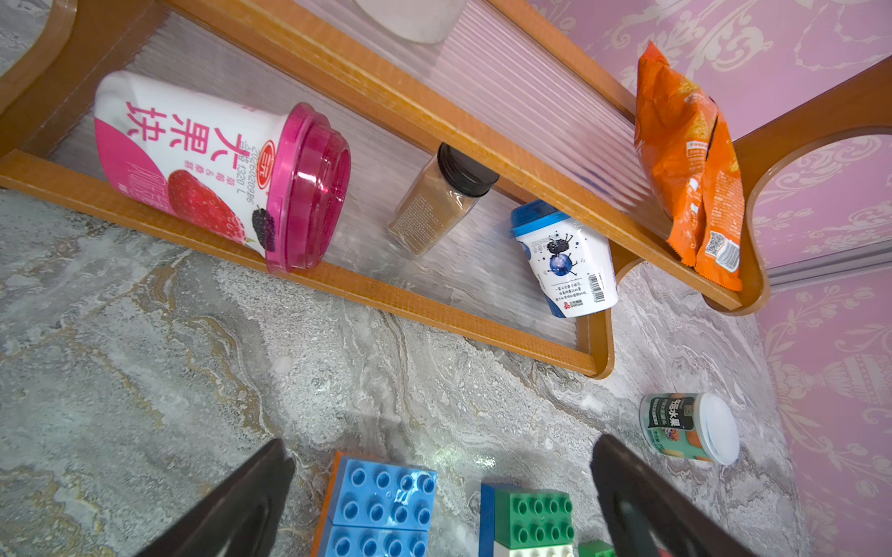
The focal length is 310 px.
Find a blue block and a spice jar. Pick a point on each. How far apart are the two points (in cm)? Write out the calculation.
Blue block: pixel (382, 495), depth ≈ 19.4 cm
Spice jar: pixel (453, 180), depth ≈ 20.1 cm
Gap across the image ≈ 19.0 cm
Depth gap = 20.1 - 19.4 = 0.7 cm
Distance = √(gap across the image² + depth gap²) = √(19.0² + 0.7²) = 19.0 cm
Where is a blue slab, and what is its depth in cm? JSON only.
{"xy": [488, 488], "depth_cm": 26.1}
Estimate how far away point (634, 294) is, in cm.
46.7
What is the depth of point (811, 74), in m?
0.37
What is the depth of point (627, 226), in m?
0.20
